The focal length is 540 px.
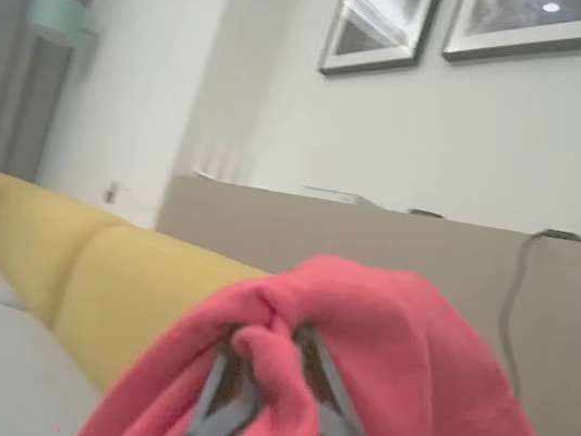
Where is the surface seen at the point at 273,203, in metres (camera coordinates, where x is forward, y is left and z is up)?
(1.315, 0.045, 0.036)

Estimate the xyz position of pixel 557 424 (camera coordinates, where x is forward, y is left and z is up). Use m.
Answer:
(0.723, -0.364, -0.282)

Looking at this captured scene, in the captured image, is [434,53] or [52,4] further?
[52,4]

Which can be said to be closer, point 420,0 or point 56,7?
point 420,0

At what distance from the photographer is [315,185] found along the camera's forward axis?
1618mm

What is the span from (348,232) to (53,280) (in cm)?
87.6

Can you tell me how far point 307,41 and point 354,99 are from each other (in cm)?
39.6

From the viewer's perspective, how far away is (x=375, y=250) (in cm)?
104.0

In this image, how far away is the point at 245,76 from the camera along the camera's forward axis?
190.0 centimetres

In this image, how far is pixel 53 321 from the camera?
1.397m

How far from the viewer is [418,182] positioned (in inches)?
53.42

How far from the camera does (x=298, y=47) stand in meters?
1.919

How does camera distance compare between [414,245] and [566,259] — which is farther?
[414,245]

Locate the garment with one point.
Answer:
[410, 363]

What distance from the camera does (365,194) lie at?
57.61 inches

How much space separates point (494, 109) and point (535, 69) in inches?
4.68

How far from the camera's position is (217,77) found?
1.839 meters

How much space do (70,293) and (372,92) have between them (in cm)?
100.8
